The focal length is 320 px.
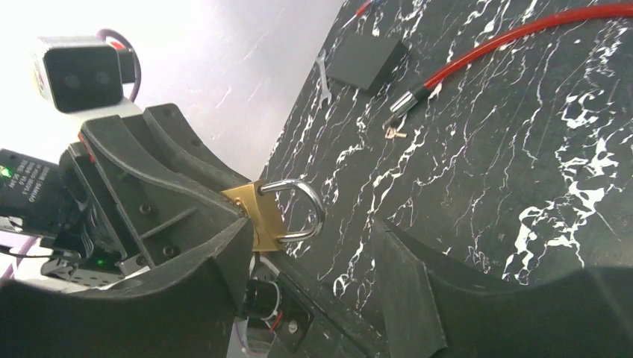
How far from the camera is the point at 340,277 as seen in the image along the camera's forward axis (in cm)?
49.4

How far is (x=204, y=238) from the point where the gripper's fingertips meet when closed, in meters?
0.066

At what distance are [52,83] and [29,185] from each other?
0.282 ft

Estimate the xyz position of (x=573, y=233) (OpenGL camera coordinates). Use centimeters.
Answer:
(24.4, -4.8, -30.5)

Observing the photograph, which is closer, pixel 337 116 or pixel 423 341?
pixel 423 341

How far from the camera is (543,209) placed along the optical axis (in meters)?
0.330

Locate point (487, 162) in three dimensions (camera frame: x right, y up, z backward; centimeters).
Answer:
(20.6, 2.3, -39.0)

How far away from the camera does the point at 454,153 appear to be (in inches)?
16.79

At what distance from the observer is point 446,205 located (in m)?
0.410

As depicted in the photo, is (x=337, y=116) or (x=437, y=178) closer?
(x=437, y=178)

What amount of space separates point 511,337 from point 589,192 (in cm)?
34.7

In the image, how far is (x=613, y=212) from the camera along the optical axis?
0.289 meters

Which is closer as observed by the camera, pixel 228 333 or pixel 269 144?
pixel 228 333

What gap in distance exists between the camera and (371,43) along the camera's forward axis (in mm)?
605

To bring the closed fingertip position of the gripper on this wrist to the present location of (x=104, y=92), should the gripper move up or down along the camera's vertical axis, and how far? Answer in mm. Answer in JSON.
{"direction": "up", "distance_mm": 78}

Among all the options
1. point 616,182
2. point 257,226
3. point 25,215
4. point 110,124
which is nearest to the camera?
point 257,226

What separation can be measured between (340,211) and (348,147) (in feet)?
0.396

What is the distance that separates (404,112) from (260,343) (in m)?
0.465

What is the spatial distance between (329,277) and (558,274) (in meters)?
0.301

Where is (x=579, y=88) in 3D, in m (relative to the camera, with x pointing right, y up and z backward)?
(0.283, 0.101, -0.345)

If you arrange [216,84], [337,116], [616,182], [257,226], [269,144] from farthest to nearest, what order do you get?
[269,144]
[216,84]
[337,116]
[616,182]
[257,226]

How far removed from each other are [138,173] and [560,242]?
365 mm

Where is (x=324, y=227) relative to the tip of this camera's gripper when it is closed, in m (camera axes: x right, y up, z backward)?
(0.020, -0.059, -0.409)

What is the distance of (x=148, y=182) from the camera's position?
193 mm

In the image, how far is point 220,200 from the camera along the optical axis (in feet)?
0.548

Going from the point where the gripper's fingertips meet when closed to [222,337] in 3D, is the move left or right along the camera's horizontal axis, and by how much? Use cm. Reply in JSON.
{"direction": "left", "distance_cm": 2.1}

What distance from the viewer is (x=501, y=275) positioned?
1.103 ft
